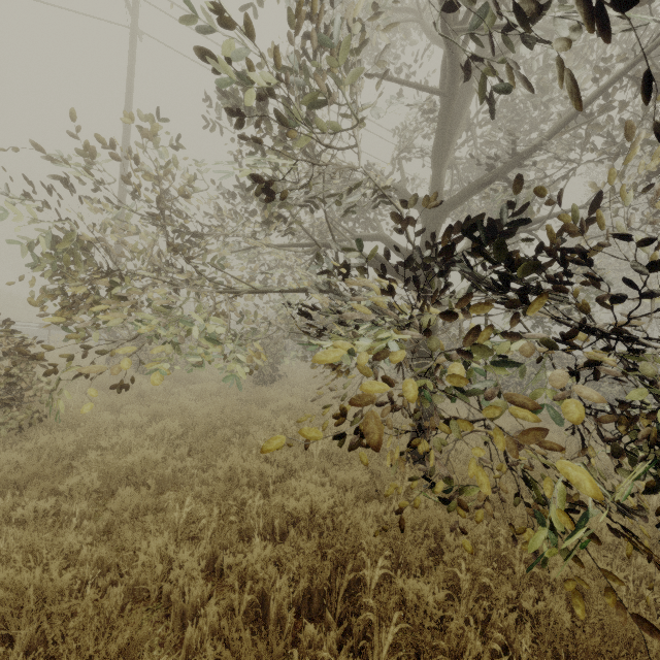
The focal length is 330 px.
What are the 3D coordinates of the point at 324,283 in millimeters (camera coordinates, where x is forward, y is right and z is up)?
(2598, -45, 369)

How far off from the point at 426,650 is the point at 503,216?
3.65 m

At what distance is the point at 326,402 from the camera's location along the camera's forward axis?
35.4 ft

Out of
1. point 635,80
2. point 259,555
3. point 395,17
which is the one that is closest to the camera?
point 259,555

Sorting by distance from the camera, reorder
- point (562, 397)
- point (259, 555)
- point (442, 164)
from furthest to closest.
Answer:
point (442, 164) > point (259, 555) > point (562, 397)

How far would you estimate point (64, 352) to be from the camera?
1226 cm

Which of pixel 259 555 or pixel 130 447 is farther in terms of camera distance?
pixel 130 447

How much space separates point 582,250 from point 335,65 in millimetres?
2435

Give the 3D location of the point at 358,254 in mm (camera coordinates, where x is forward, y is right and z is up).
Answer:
(3299, 283, 758)

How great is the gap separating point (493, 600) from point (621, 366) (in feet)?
39.4

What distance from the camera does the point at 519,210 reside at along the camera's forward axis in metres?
2.60

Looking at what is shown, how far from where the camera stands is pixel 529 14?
1676 millimetres

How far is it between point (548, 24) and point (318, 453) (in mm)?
10014

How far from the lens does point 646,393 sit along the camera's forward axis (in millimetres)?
1927

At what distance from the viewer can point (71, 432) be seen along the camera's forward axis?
18.8ft

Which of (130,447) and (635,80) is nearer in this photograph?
(635,80)

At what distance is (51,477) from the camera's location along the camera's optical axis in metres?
4.49

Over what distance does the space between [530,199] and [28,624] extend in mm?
8340

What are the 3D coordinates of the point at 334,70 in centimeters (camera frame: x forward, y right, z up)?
(292, 4, 229)

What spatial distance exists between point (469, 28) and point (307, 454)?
6655 millimetres

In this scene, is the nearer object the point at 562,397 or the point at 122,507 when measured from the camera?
the point at 562,397

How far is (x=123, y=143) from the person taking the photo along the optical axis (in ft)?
35.9
